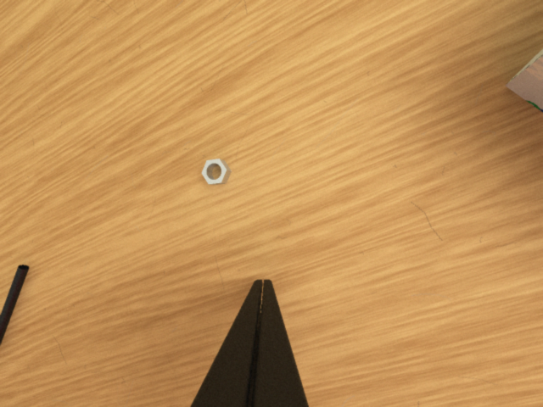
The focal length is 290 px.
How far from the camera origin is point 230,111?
6.22 inches

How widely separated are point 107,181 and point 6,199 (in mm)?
89

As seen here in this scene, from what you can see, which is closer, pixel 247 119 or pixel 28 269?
pixel 247 119

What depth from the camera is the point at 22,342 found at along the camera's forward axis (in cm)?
19.9

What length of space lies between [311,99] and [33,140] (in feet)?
0.628

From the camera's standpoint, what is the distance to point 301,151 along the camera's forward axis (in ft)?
0.482

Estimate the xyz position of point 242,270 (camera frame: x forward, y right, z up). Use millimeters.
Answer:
(155, -16, -36)

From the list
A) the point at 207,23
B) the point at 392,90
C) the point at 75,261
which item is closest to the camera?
the point at 392,90

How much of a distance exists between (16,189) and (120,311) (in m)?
0.117

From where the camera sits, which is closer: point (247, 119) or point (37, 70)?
point (247, 119)

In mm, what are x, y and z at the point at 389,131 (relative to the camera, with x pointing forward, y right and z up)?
(136, 55, 34)

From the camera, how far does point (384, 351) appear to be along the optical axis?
0.444 ft

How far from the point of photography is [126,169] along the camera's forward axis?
17.6 cm

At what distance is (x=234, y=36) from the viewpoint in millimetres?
158

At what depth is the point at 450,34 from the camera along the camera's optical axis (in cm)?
12.9

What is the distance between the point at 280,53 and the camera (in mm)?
150

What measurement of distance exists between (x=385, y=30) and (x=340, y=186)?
7.6 cm
